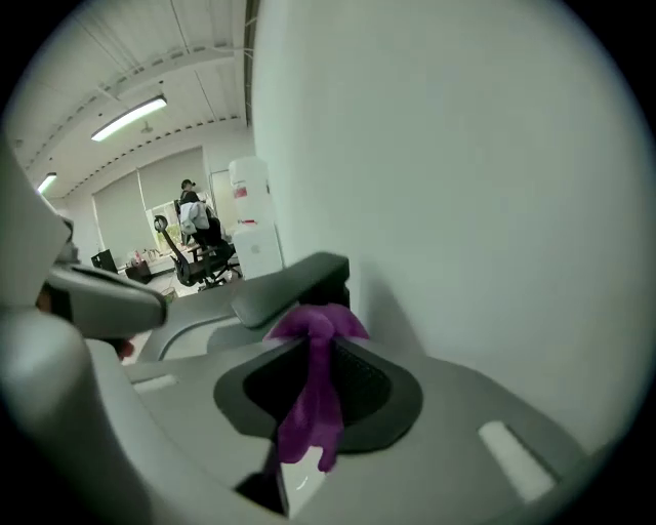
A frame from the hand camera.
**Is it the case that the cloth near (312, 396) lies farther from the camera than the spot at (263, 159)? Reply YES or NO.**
NO

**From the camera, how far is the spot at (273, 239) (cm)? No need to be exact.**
107 centimeters

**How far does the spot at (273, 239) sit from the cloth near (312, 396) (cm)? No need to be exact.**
108 centimeters

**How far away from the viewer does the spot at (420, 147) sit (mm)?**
70 millimeters

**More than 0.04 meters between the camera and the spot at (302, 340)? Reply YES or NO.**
YES

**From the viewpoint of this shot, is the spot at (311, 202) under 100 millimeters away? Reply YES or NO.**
NO

